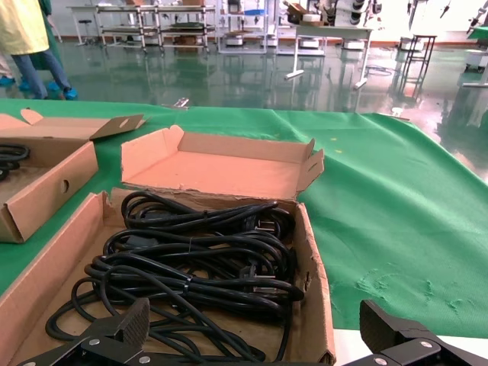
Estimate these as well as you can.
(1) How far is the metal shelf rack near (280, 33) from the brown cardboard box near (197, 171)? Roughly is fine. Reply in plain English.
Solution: The real-world distance between the metal shelf rack near (280, 33) and the brown cardboard box near (197, 171) is approximately 512 cm.
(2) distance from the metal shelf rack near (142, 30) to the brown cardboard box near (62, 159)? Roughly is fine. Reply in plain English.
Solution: The straight-line distance between the metal shelf rack near (142, 30) and the brown cardboard box near (62, 159) is 545 cm.
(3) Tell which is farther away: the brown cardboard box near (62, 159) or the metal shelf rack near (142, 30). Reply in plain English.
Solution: Comparing how far the brown cardboard box near (62, 159) and the metal shelf rack near (142, 30) are from the camera, the farther is the metal shelf rack.
